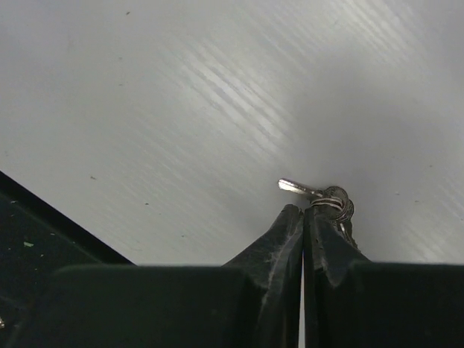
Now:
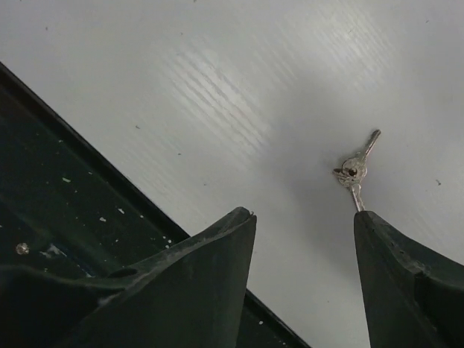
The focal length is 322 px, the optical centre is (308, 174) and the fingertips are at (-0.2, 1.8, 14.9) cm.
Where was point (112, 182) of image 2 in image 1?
[80, 241]
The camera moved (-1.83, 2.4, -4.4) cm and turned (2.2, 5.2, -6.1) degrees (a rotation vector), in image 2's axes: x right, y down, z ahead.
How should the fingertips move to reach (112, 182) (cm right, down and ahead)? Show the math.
In image 1: (80, 241)
Lens distortion: small
Corrected for the turn = (80, 241) rotated by (-2.2, -5.2, 6.1) degrees = (24, 231)
Shift in x = 24 - 112 = -88 px
Pixels from centre = 24 - 308 = -284 px
Depth = (focal length * move right - pixels from centre * move ahead) / shift = (322 * (-1.83) - (-284) * (-4.4)) / (-88) = (-589.26 - 1249.6) / (-88) = -1838.86 / (-88) = 20.9 cm
Right of the camera ≈ -12.9 cm
Down from the camera ≈ 0.5 cm
From the fingertips = (right, down, depth) - fingertips = (-12.9, 0.5, 20.9) - (-0.2, 1.8, 14.9) = (-12.7, -1.3, 6.0) cm
If I closed now, would that point be between the fingertips? no
